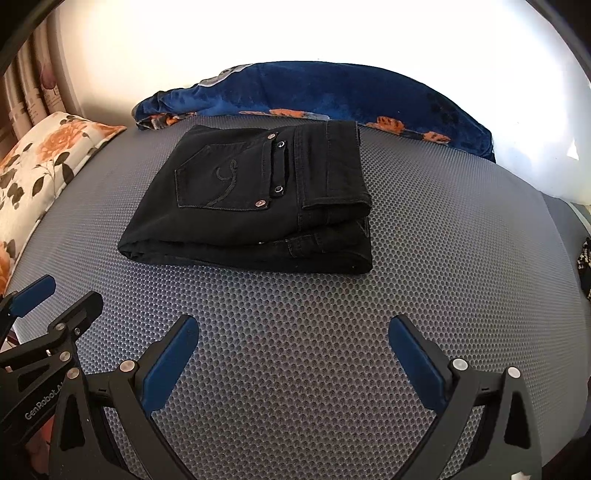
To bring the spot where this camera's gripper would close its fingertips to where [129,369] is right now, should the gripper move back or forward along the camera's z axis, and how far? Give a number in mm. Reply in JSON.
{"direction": "back", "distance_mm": 70}

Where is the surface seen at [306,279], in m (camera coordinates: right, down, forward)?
(0.011, 0.024, 0.201)

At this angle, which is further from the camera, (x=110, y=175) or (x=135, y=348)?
(x=110, y=175)

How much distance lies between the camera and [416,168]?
0.292 m

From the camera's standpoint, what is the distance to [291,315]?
0.595ft

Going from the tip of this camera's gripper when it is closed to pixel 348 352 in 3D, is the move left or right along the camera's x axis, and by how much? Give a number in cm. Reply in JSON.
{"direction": "right", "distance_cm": 4.3}

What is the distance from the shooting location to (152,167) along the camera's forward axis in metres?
0.320

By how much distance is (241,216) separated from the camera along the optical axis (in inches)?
7.70

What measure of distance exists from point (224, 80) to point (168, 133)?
166 millimetres

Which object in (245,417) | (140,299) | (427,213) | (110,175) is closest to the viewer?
(245,417)

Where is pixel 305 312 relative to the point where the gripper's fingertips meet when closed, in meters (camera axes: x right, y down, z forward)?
(0.009, 0.014, 0.053)

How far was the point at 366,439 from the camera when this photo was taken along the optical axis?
121 mm

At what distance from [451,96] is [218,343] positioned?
0.549 meters

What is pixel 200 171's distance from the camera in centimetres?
24.7

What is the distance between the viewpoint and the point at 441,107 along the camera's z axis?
0.288 metres

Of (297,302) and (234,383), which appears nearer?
(234,383)

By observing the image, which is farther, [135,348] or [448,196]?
[448,196]

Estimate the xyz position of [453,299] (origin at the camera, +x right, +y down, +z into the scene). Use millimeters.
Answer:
(158, 47, 181)

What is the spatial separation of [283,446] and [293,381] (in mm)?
55

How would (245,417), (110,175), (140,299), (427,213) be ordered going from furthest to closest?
(110,175), (427,213), (140,299), (245,417)

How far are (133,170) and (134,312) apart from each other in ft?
0.937

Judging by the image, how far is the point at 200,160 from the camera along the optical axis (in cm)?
25.4

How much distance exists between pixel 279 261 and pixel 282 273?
1.8 cm

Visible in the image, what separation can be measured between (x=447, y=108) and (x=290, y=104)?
0.295 m

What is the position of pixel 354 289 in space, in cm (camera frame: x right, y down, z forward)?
(5.4, 3.3, 19.3)

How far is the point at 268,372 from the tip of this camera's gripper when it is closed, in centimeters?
6.4

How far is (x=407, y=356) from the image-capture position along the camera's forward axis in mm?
85
